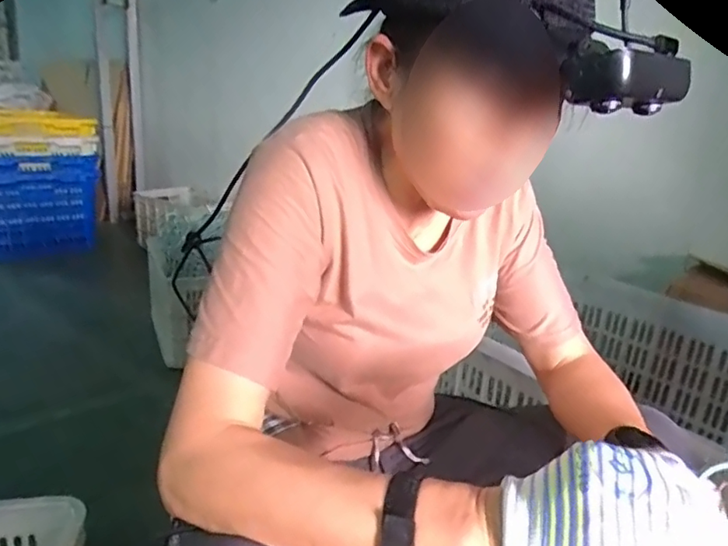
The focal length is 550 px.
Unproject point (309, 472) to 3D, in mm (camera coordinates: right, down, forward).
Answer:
(-38, 138, 380)

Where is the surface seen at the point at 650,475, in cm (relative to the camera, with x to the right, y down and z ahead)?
(16.3, 11.5, 31.3)

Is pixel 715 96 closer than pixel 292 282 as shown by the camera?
No

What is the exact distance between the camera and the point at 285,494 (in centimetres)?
37.1

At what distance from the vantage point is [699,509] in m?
0.313

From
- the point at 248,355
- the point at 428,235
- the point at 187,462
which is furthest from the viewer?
the point at 428,235

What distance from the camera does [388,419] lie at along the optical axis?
683mm

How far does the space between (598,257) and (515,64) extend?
1.470 m

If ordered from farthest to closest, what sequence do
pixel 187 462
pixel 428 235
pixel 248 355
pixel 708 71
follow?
pixel 708 71
pixel 428 235
pixel 248 355
pixel 187 462

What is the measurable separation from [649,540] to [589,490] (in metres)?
0.037

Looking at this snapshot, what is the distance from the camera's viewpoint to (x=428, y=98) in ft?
1.533

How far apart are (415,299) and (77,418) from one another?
1.331 metres

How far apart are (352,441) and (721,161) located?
139.8 cm

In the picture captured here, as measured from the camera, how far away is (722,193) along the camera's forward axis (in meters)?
1.559

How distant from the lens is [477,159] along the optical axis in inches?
18.24

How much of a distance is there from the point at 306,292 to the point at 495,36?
26.3 cm

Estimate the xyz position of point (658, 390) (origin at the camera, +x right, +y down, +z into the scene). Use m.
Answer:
(0.703, 0.280, 1.316)

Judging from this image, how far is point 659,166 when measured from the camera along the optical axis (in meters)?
1.538

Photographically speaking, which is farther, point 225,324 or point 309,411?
point 309,411

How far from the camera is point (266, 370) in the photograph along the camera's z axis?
0.475 metres

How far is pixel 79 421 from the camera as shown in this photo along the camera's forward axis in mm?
1559

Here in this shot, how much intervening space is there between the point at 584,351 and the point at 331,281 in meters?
0.354

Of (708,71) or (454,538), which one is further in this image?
(708,71)
